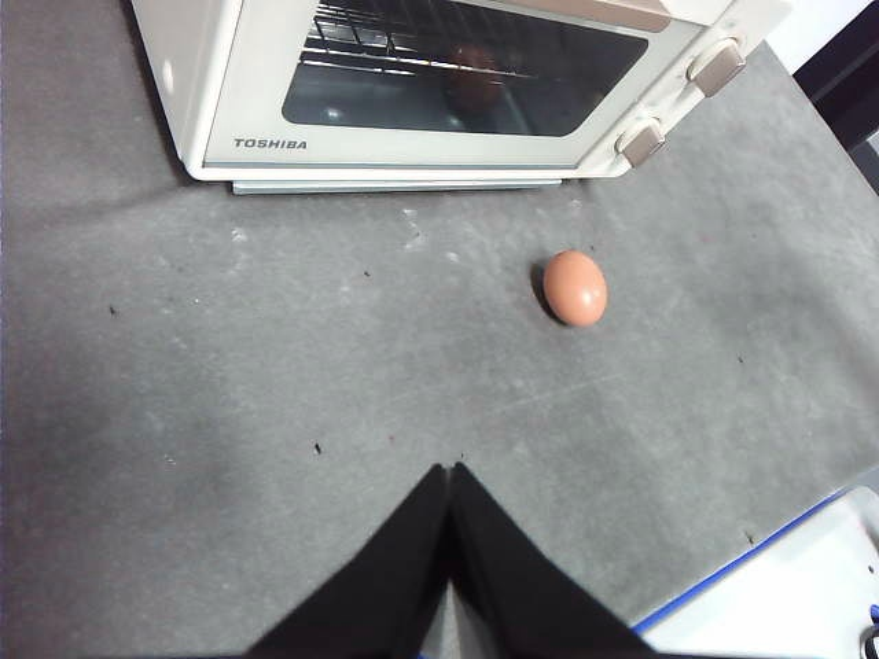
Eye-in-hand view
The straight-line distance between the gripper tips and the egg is 0.346 m.
